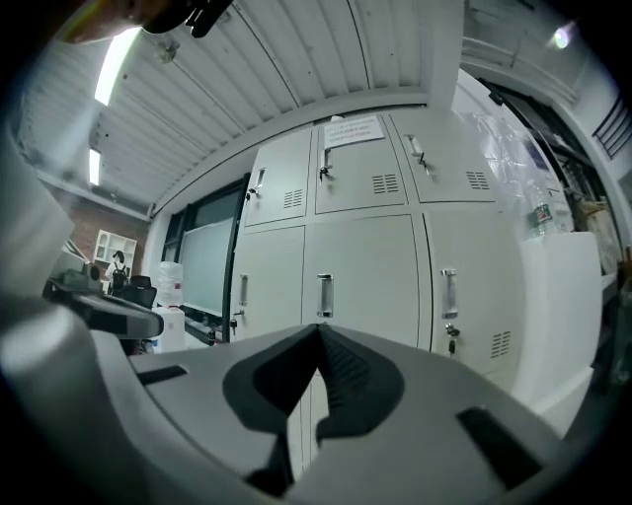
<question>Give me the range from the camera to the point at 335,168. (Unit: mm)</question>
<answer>447 mm, roughly.</answer>
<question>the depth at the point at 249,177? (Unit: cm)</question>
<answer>Approximately 180.0 cm.</answer>
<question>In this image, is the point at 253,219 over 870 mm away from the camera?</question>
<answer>nope</answer>
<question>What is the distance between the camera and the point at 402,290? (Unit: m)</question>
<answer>0.311 m or so.</answer>
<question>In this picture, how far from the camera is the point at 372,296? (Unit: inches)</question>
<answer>Depth: 13.1 in.</answer>
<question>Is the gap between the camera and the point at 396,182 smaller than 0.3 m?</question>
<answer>nope</answer>
